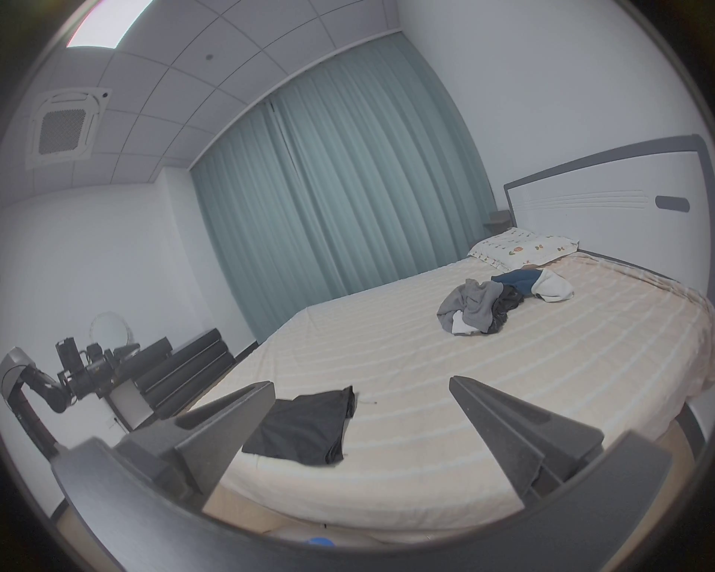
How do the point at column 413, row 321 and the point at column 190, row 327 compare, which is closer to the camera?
Closer: the point at column 413, row 321
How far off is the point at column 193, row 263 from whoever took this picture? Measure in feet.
About 6.6 feet.
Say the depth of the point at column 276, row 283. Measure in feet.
7.3 feet.
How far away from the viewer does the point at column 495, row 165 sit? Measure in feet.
Its depth is about 3.9 feet.
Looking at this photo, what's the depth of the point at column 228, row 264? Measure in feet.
It's 7.7 feet away.
